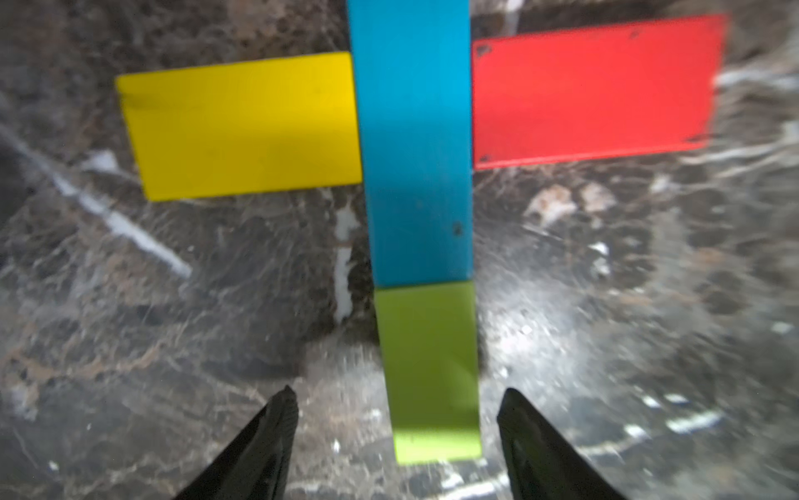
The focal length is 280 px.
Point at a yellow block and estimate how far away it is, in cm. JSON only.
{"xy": [242, 125], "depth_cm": 7.3}
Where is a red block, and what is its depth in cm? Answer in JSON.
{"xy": [593, 91], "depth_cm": 7.0}
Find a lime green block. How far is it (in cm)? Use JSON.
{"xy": [428, 367], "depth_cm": 8.8}
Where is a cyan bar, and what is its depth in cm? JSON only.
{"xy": [411, 143], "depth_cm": 7.4}
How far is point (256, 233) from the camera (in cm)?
9.4
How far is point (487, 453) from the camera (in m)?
0.11
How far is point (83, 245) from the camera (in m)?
0.10
